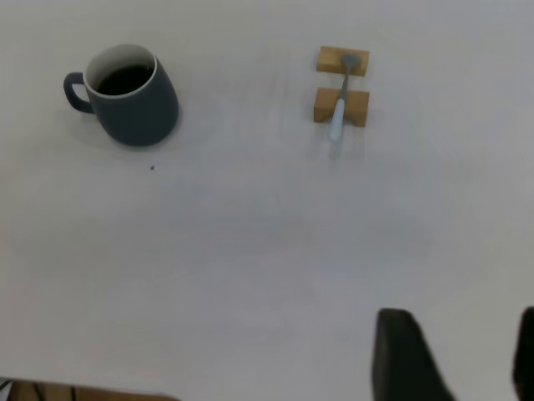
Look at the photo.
Is the cup small enough across to fit a 0.13 metres opening? Reply YES or NO.
YES
